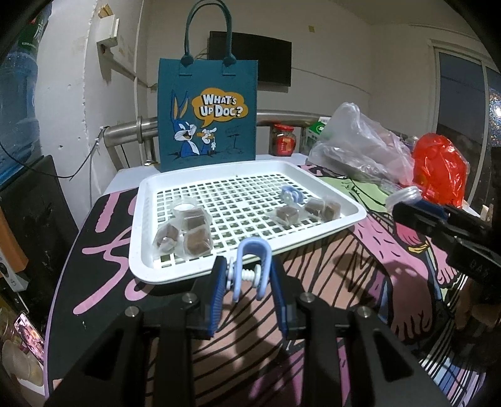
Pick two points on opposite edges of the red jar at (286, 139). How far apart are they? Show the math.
Actual span ~ 8.7 cm
Edges: (269, 138), (296, 140)
Span in pixels = sqrt((296 - 269)**2 + (140 - 138)**2) = 27 px
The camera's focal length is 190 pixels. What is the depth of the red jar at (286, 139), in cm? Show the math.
Depth = focal length * actual span / span in pixels = 190 * 8.7 / 27 = 61.2 cm
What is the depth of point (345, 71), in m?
1.621
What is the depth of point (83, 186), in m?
0.348
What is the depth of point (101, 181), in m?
0.389
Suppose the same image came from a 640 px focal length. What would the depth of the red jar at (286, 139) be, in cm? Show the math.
Depth = focal length * actual span / span in pixels = 640 * 8.7 / 27 = 206.2 cm
